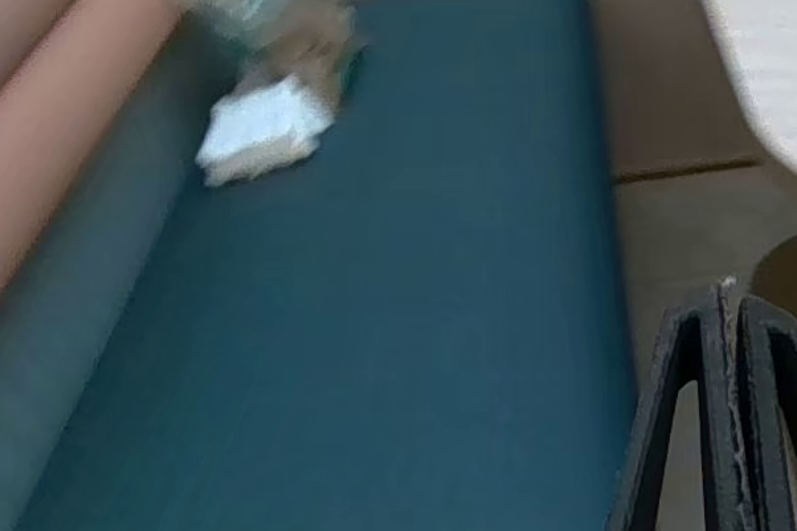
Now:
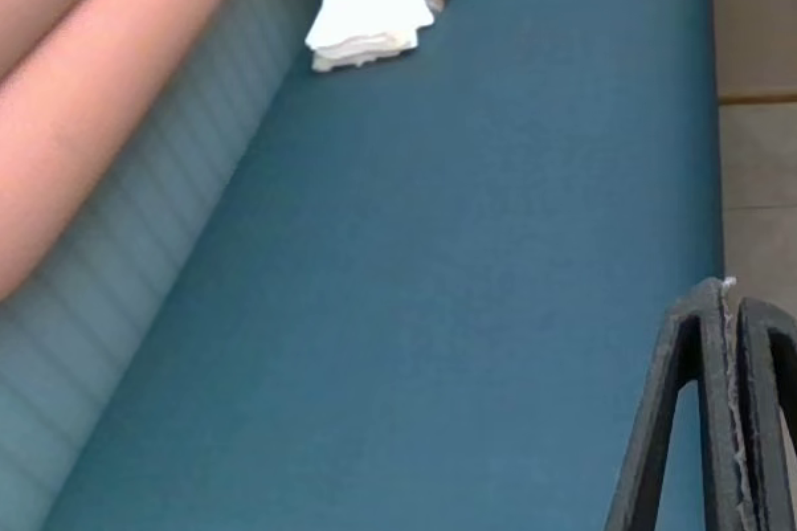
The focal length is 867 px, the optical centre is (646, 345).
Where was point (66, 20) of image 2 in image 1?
out of view
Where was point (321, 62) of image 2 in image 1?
[213, 178]
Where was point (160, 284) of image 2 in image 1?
[59, 414]
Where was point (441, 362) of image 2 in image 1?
[359, 465]
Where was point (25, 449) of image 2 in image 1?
out of view
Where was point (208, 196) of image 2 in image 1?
[105, 319]
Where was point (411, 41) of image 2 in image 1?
[306, 149]
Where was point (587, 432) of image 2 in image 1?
[511, 521]
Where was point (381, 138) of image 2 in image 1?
[283, 246]
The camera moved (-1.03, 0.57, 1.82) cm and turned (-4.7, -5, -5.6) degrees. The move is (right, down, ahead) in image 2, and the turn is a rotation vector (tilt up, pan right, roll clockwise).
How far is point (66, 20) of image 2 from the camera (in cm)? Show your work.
Same point in image 1: out of view, so can't triangulate
Depth by eye ≈ 66.5 cm
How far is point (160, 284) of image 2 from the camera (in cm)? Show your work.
Same point in image 1: (59, 414)
Lens distortion: small
Without the rotation = (59, 414) rotated by (4.7, 5, 5.6) degrees = (163, 290)
Shift in y = 290 - 284 = 6 px, too small to triangulate
Depth by eye ≈ 79.3 cm
